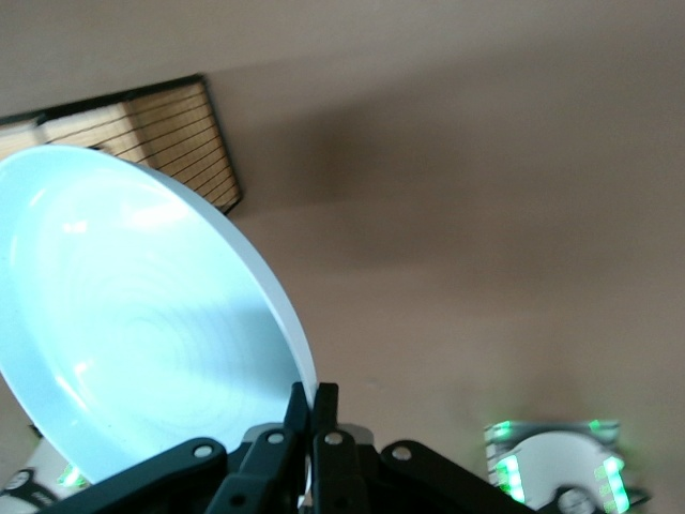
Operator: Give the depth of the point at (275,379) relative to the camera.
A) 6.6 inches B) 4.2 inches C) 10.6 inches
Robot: A)
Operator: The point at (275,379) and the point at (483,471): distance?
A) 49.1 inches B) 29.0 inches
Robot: B)
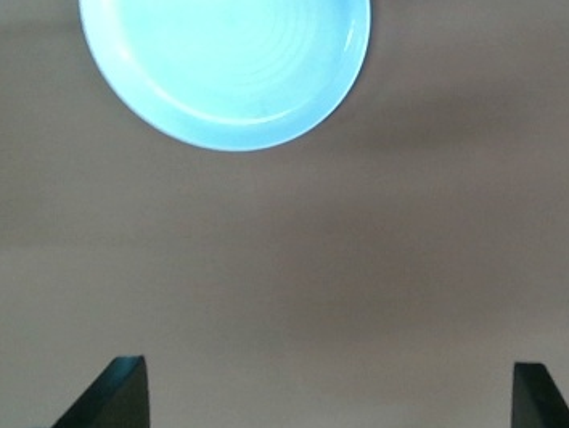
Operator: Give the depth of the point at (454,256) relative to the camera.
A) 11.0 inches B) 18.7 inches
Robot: B)
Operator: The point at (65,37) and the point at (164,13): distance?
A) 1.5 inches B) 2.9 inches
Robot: B)
